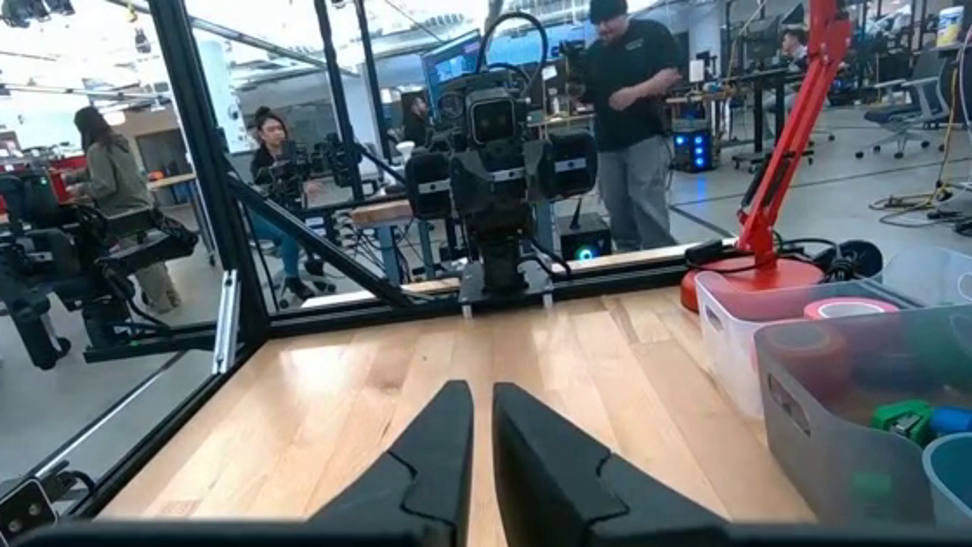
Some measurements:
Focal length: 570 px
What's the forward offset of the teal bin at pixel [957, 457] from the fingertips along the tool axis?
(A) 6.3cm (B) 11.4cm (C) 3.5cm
B
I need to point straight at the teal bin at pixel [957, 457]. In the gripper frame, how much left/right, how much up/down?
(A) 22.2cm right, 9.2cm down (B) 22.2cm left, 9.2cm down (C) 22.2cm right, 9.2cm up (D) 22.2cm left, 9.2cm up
A
